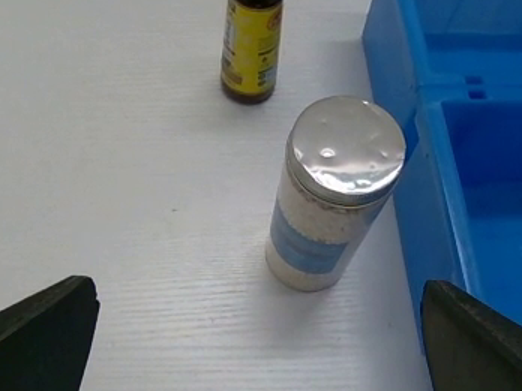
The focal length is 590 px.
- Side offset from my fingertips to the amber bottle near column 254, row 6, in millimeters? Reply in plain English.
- Laterally, the amber bottle near column 254, row 6 lies away from the gripper tips by 11 millimeters to the left.
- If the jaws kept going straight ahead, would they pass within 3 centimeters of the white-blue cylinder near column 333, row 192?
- no
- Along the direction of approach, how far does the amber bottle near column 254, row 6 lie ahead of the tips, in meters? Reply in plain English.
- In the gripper's forward direction, the gap from the tips to the amber bottle near column 254, row 6 measures 0.270 meters.
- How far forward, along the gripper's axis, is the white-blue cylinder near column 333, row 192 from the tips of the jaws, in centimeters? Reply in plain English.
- Looking down the gripper's axis, the fingertips are behind the white-blue cylinder near column 333, row 192 by 10.6 centimeters.
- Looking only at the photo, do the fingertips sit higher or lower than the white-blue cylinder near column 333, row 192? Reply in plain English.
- In the photo, the fingertips appear lower than the white-blue cylinder near column 333, row 192.
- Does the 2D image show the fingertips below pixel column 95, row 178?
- Yes.
